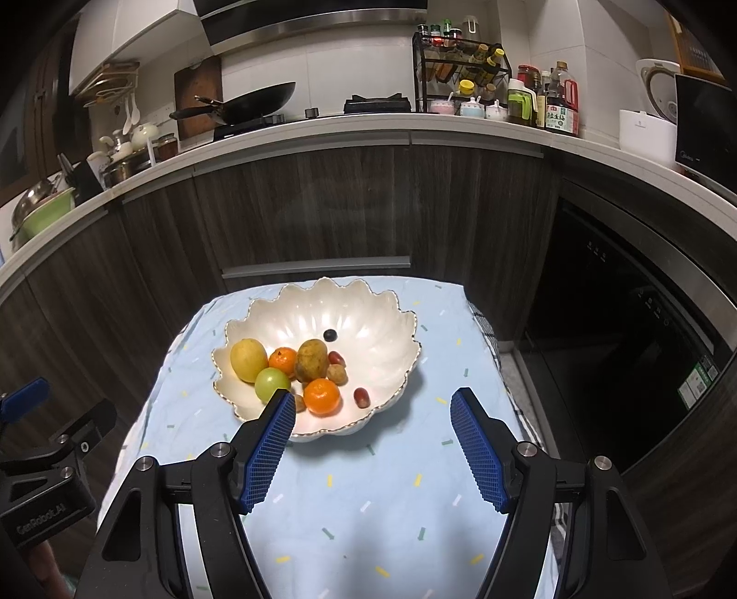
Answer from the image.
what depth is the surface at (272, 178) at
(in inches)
The distance from the camera to the surface at (272, 178) is 24.4 inches.
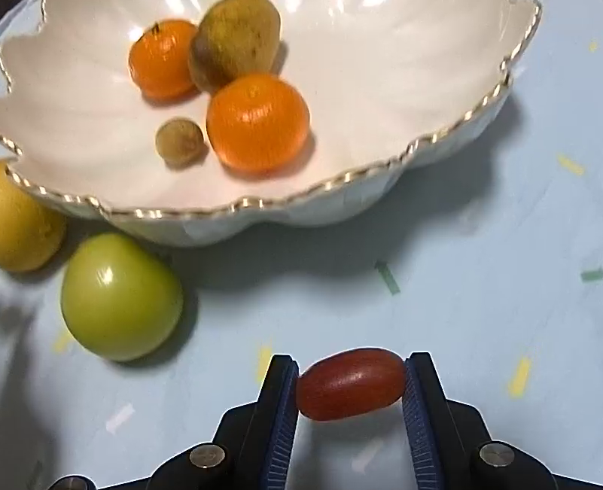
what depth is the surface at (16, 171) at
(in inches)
The distance from the camera to the surface at (16, 171) is 6.0 inches.
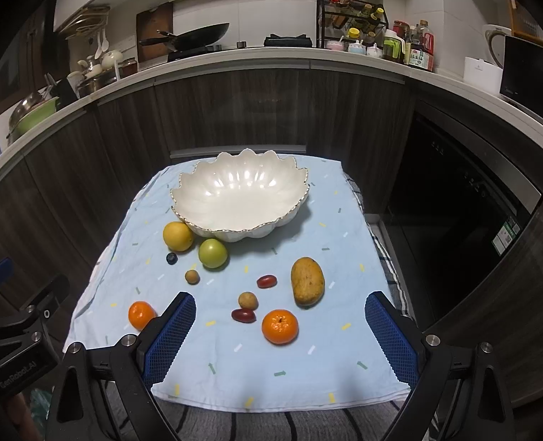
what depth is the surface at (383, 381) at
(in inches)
The distance from the camera to the surface at (383, 381) is 7.7 inches.
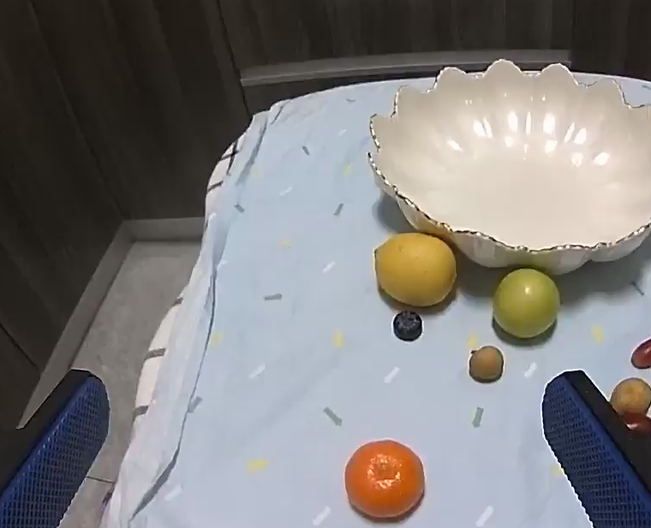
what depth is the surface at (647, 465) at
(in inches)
The distance from the camera to the surface at (647, 465) is 2.7 inches.
